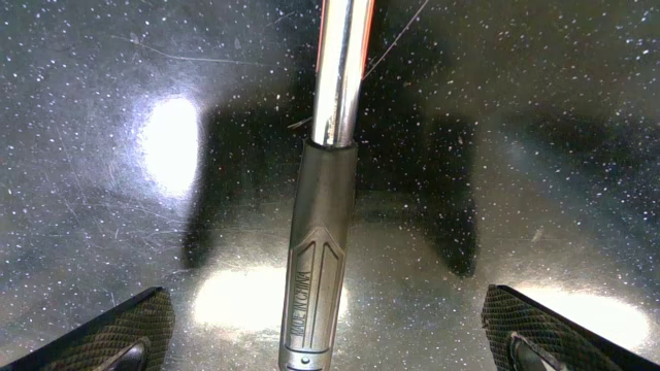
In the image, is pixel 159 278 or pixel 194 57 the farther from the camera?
pixel 159 278

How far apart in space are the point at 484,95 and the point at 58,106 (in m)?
0.11

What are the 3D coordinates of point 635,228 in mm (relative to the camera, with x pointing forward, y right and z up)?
(98, 90, -12)

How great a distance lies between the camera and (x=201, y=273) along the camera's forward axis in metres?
0.11

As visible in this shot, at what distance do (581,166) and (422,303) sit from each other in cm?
6.1

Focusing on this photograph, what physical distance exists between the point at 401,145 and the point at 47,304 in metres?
0.13

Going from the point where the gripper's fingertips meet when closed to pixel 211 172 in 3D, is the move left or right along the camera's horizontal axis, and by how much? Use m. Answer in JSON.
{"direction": "left", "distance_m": 0.032}

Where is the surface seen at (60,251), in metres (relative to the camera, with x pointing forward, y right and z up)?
(0.104, -0.083, -0.020)

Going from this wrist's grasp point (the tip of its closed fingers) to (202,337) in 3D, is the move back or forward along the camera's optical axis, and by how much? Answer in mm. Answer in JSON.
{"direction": "forward", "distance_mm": 19}

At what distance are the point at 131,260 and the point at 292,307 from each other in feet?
0.17

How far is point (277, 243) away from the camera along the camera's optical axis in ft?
0.34

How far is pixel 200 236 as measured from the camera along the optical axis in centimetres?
10.1

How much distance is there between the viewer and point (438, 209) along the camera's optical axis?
9.6cm

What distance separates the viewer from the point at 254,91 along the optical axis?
8.4 centimetres

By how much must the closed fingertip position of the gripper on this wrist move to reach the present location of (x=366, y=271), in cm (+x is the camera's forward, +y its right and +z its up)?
(0.6, 1.2, 0.5)

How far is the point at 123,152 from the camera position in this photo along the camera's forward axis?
9.1cm

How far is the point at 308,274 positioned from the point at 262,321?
0.04 meters

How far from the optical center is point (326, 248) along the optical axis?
88 millimetres

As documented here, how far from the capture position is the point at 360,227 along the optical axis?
99mm

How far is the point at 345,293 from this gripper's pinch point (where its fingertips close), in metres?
0.01

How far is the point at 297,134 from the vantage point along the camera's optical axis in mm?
88

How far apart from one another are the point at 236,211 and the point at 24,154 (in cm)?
5.9

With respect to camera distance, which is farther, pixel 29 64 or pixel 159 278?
pixel 159 278

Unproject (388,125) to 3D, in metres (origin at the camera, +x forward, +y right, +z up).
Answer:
(0.087, 0.015, 0.016)
